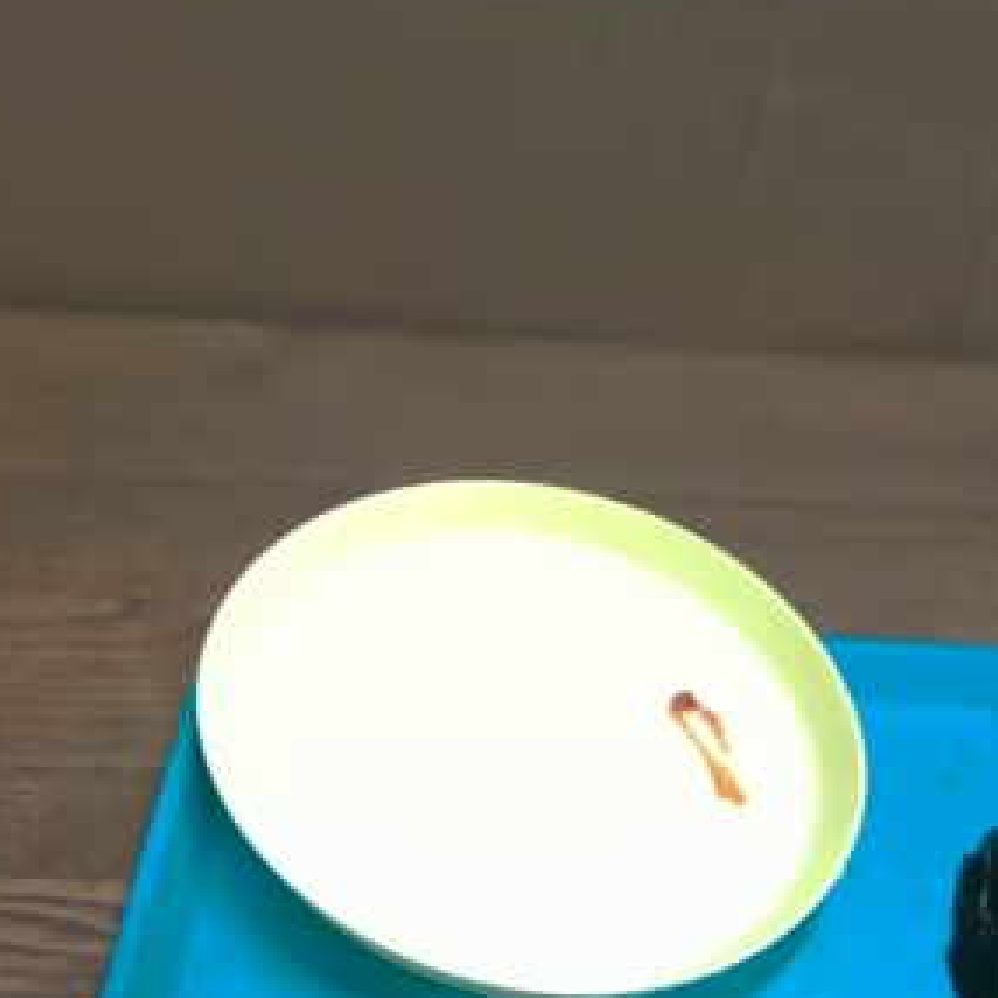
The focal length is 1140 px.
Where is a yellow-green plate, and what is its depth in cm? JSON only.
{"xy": [488, 772], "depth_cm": 32.4}
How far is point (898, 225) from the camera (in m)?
0.589
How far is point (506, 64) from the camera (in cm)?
54.2
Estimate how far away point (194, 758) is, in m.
0.314
